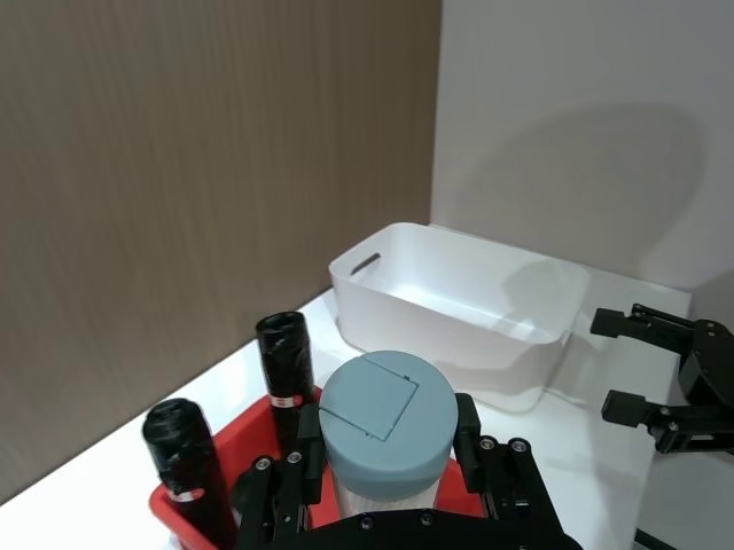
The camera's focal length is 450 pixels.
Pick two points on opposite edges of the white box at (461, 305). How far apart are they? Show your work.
Real size ≈ 30.0 cm
Endpoints: (338, 257), (563, 346)
Size in pixels = √((563 - 338)² + (346 - 257)²) = 242 px
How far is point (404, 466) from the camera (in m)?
0.155
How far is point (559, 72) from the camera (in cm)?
72.7
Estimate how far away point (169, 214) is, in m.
0.492
